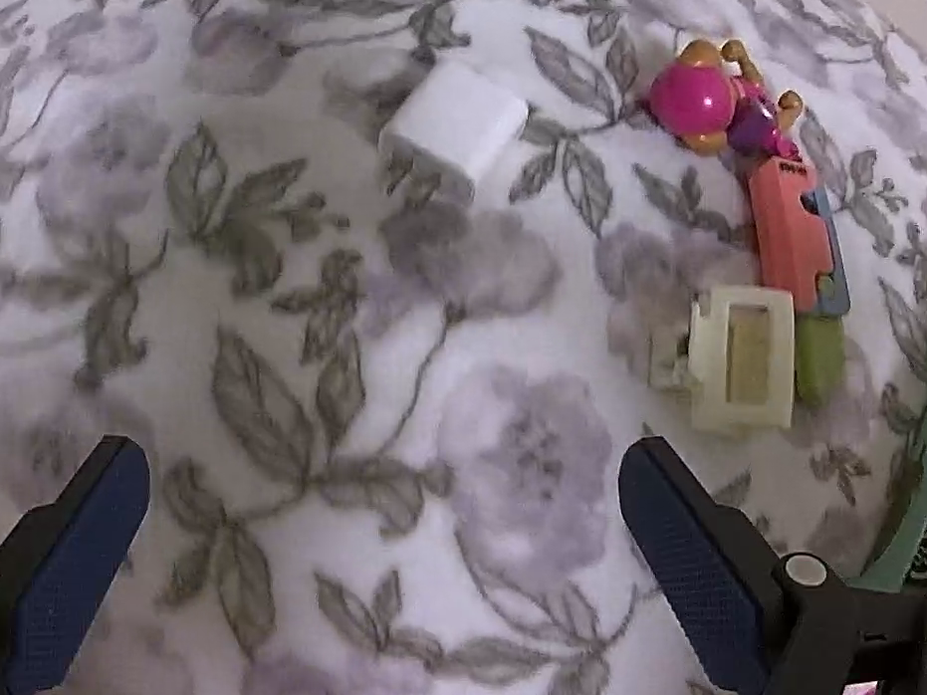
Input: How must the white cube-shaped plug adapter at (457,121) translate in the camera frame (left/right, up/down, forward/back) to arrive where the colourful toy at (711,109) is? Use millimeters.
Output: right 111, up 13, forward 4
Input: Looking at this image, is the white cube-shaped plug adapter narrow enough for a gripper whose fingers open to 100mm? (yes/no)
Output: yes
